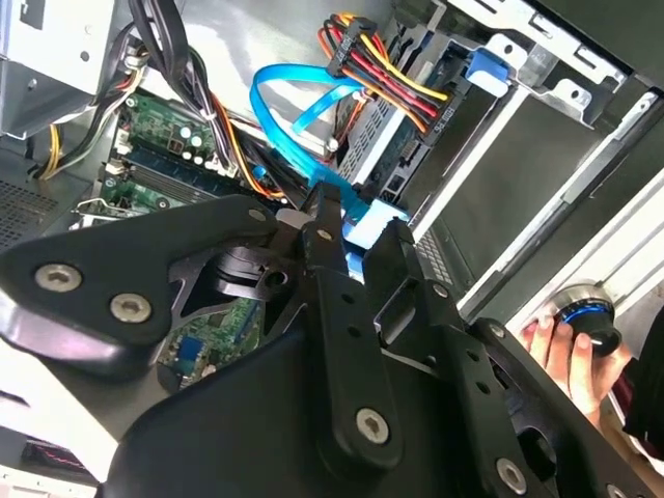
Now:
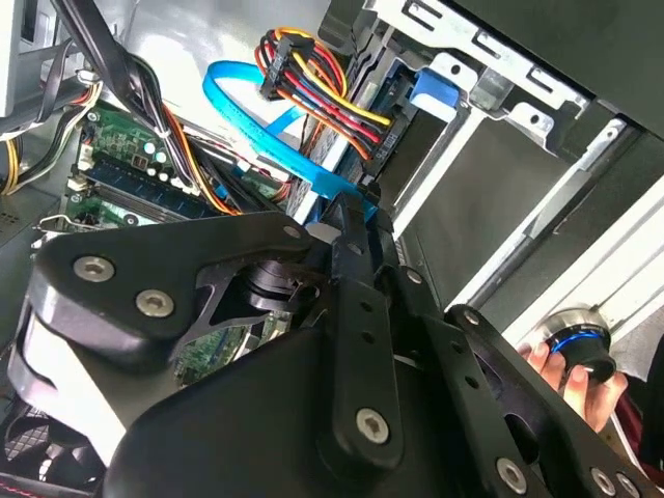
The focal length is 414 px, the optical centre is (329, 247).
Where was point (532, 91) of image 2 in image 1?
[578, 68]
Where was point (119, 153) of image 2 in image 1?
[155, 137]
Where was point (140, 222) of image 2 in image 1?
[172, 205]
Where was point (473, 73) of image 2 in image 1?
[524, 52]
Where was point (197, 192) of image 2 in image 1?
[232, 174]
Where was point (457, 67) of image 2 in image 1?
[509, 47]
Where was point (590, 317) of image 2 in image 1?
[595, 292]
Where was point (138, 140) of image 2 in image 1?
[173, 125]
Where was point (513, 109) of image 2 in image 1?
[556, 85]
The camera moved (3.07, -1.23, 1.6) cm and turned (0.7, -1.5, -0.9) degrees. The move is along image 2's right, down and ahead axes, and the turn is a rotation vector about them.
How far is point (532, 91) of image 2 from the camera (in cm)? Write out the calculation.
Match in image 1: (578, 68)
Lens distortion: small
With the camera's turn undone = (578, 68) rotated by (-0.7, 1.5, 0.9) degrees = (594, 75)
Shift in x = 594 - 532 = 62 px
Pixels from centre = 594 - 329 = 265 px
Depth = (focal length · move right - pixels from centre · move ahead) / shift = (414 · 3.07 - 265 · 1.6) / 62 = (1270.98 - 424) / 62 = 846.98 / 62 = 13.7 cm
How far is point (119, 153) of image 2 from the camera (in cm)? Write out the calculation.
Match in image 1: (155, 137)
Lens distortion: small
With the camera's turn undone = (155, 137) rotated by (-0.7, 1.5, 0.9) degrees = (170, 141)
Shift in x = 170 - 119 = 51 px
Pixels from centre = 170 - 329 = -159 px
Depth = (focal length · move right - pixels from centre · move ahead) / shift = (414 · 3.07 - (-159) · 1.6) / 51 = (1270.98 - (-254.4)) / 51 = 1525.38 / 51 = 29.9 cm
